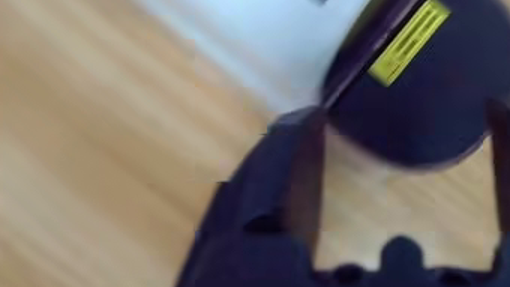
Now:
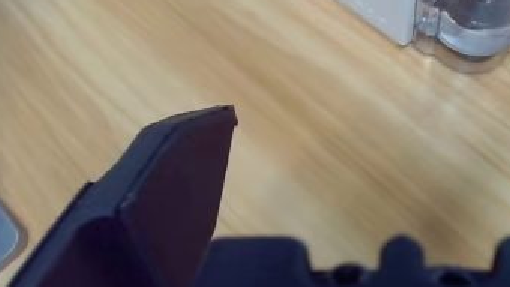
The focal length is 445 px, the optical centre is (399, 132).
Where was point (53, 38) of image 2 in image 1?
out of view
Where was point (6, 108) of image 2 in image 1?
out of view
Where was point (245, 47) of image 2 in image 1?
[153, 163]
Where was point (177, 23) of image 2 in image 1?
[76, 139]
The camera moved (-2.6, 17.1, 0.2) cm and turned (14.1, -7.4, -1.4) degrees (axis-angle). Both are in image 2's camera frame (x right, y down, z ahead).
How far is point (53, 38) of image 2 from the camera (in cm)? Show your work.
Match in image 1: out of view, so can't triangulate
Depth ≈ 34.2 cm
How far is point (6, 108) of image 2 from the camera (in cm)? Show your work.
Match in image 1: out of view, so can't triangulate
Depth ≈ 31.7 cm
